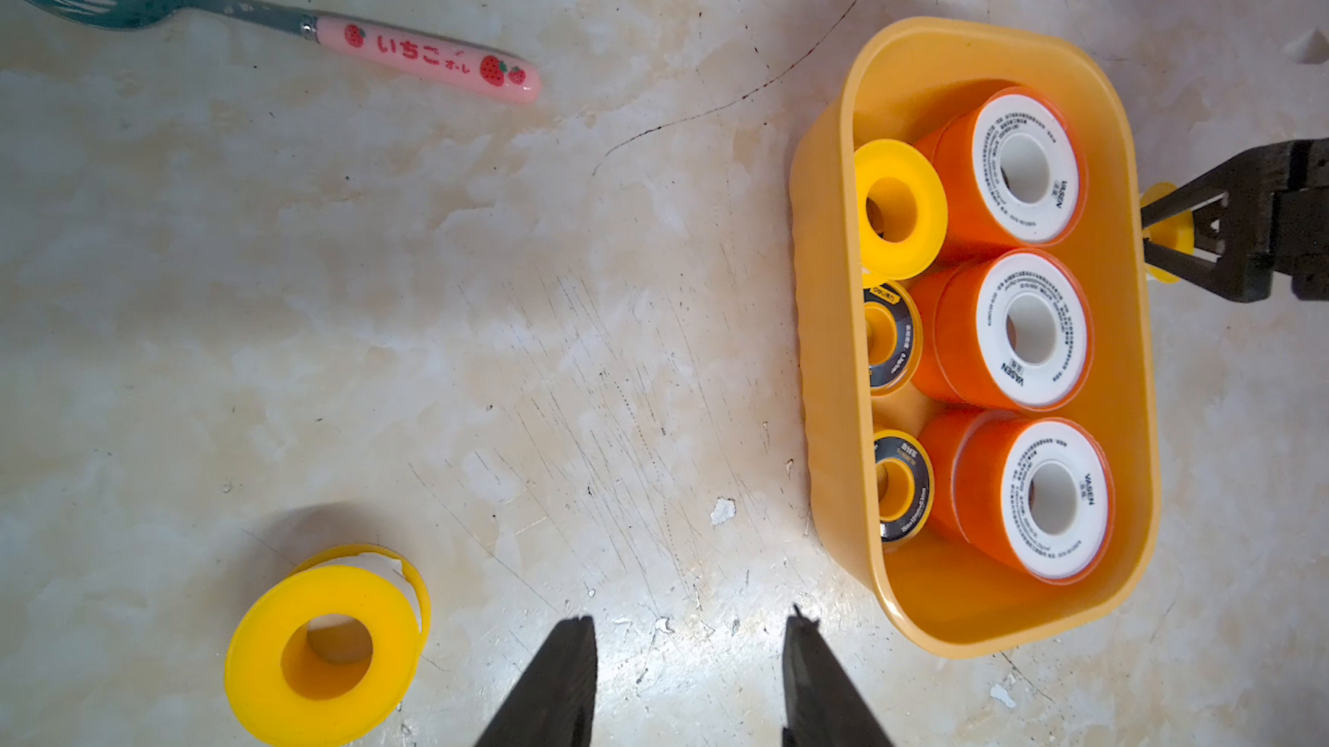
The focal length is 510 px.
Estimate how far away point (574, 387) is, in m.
0.221
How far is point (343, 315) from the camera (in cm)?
19.6
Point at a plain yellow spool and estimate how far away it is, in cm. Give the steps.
Pixel: (307, 705)
Endpoints: (277, 585), (386, 716)
Apparent size = √((386 − 277)² + (716 − 585)²) = 170 px
Physical size ≈ 5.6 cm
Distance = focal length × physical size / apparent size = 510 × 5.6 / 170 = 16.8 cm
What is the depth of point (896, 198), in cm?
23.2
